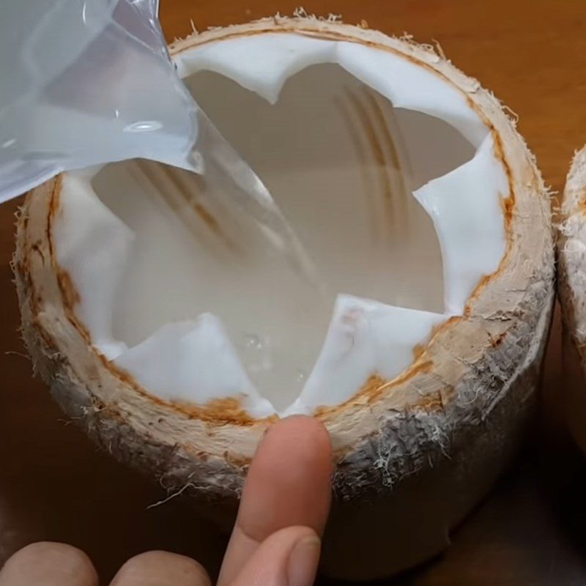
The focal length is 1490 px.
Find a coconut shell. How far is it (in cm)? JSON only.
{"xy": [374, 430], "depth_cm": 29.9}
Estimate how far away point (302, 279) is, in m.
0.386
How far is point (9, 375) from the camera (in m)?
0.421
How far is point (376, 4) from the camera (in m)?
0.448
